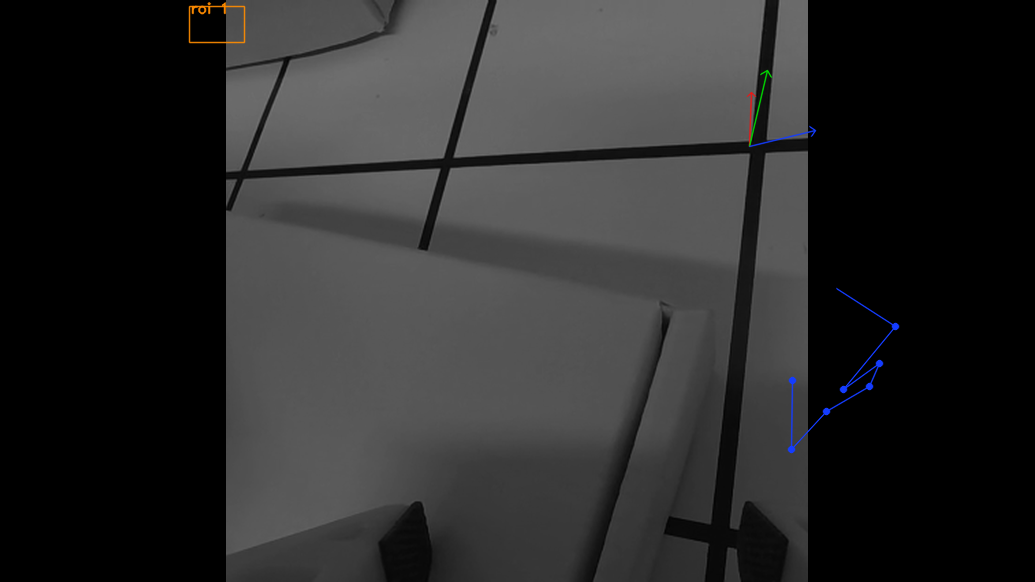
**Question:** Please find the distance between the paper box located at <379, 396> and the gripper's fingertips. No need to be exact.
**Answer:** 48 mm

